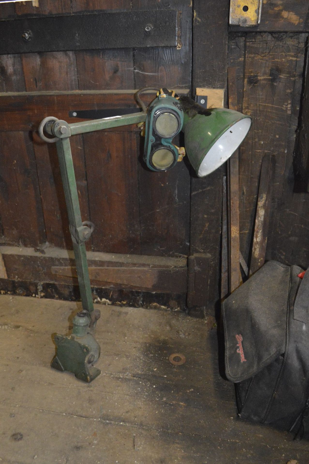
Question: 30 centimeters of clearance, enough for the green lamp shade?
A. Yes B. No
Answer: A. Yes

Question: Who's closer to the camera, the black metal bar @ (x=101, y=113) or the green lamp shade?
A. the green lamp shade B. the black metal bar
Answer: A. the green lamp shade

Question: Compute the real length of the teal goggles frame.
A. 167.9 centimeters B. 36.0 centimeters C. 77.7 centimeters D. 16.7 centimeters
Answer: D. 16.7 centimeters

Question: What would the black metal bar @ (x=101, y=113) measure tip to tip?
A. 18.9 centimeters B. 13.3 centimeters
Answer: A. 18.9 centimeters

